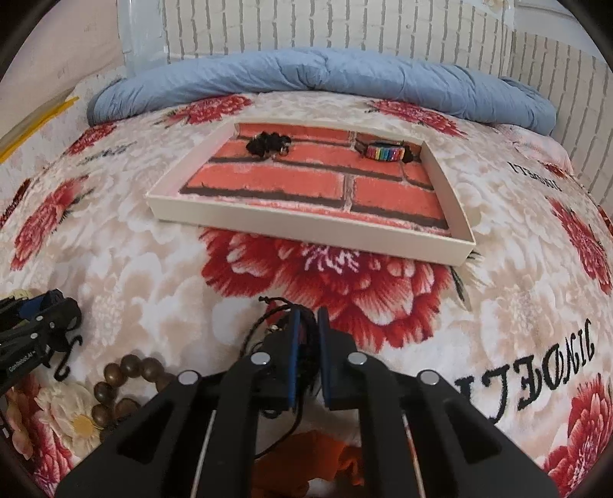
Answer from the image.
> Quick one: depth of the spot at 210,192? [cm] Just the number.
25.7
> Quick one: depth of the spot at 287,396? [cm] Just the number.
6.1
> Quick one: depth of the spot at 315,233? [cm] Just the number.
20.4
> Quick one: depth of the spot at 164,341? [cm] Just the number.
14.8
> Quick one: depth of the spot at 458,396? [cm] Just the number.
5.0
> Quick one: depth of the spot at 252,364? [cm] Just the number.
7.1
